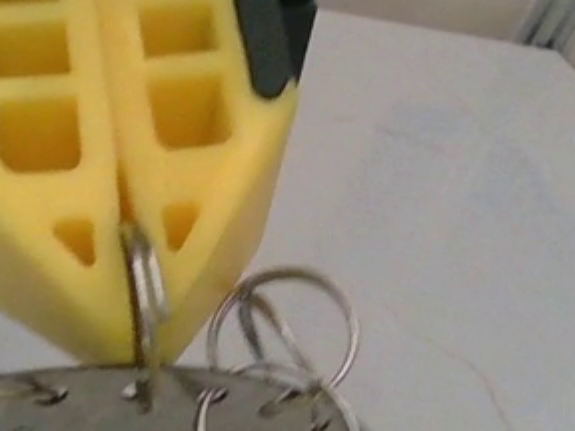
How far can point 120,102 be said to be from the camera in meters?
0.10

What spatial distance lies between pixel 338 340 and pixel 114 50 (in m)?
0.32

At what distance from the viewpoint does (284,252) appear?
44.4cm

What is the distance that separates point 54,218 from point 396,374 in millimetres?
331

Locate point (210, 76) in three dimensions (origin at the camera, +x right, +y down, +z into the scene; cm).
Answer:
(-1.0, -1.8, 10.4)

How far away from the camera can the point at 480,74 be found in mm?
721

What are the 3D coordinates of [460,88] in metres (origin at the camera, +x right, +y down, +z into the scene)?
(0.141, -0.107, 0.685)

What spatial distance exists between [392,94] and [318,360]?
0.30 m

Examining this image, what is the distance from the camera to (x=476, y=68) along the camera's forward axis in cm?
73.0

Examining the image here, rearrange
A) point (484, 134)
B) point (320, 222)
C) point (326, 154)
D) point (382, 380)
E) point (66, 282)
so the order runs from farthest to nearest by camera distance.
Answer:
point (484, 134)
point (326, 154)
point (320, 222)
point (382, 380)
point (66, 282)

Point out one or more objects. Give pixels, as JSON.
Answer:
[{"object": "keyring", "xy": [100, 408]}]

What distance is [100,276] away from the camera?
0.304 ft

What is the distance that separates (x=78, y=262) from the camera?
0.304 ft

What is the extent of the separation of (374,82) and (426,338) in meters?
0.27

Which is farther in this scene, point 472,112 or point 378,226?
point 472,112

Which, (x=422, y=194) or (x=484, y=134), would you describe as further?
(x=484, y=134)

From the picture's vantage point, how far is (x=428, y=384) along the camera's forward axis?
407mm

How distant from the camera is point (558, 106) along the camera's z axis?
0.72 m
